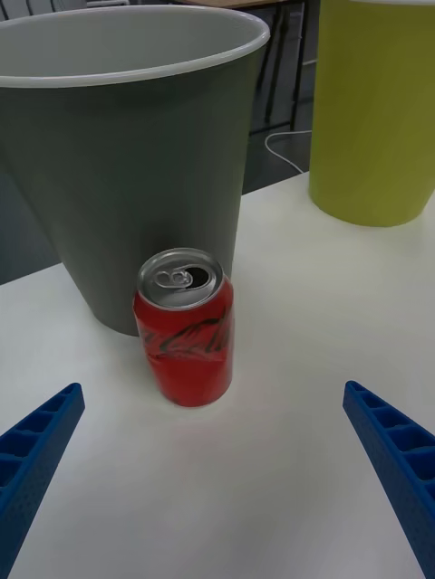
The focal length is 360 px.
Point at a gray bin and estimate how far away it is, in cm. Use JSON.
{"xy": [117, 141], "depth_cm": 18.9}
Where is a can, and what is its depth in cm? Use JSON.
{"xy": [185, 314], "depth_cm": 20.6}
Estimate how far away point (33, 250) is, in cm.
174.9
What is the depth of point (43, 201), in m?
0.230
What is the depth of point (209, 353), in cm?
23.3
